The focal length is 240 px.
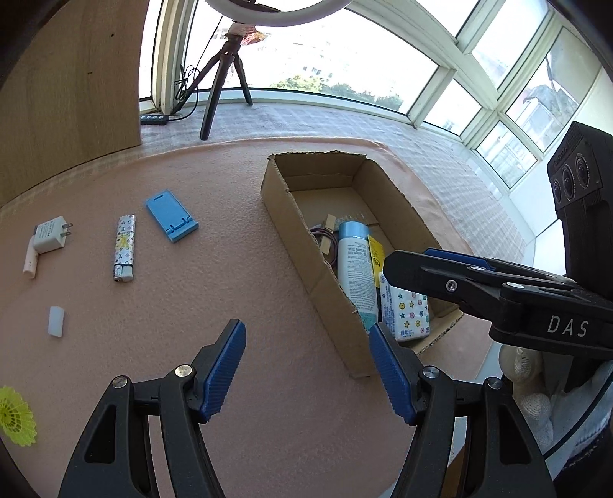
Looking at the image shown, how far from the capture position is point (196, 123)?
0.35m

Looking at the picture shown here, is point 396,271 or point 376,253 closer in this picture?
point 396,271

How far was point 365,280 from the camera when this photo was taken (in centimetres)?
23.7

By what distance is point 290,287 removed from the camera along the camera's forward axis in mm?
246

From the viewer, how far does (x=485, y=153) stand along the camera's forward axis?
3.641 ft

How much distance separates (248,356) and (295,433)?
0.278 feet

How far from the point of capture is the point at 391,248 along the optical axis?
1.066 ft

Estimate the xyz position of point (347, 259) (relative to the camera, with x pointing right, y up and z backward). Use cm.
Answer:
(4.2, 0.2, -25.0)

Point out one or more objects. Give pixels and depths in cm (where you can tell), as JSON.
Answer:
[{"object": "ring-light tripod", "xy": [220, 76]}, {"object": "white charger", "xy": [48, 239]}, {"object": "blue phone stand", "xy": [172, 217], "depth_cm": 23.4}, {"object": "wooden board", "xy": [69, 84]}, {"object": "box", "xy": [307, 245], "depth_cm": 21.8}, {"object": "tissue pack", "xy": [408, 310], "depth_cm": 21.9}]

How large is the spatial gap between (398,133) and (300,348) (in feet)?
2.43

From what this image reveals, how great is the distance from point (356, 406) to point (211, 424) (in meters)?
0.14

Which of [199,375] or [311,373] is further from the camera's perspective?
[311,373]

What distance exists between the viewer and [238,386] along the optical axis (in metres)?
0.18

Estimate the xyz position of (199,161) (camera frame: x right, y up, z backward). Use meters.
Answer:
(-0.159, 0.146, -0.297)

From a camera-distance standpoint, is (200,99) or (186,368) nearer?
(186,368)

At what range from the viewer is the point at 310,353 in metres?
0.22

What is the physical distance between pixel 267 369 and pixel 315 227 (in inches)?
6.83

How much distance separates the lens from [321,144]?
42.1 centimetres
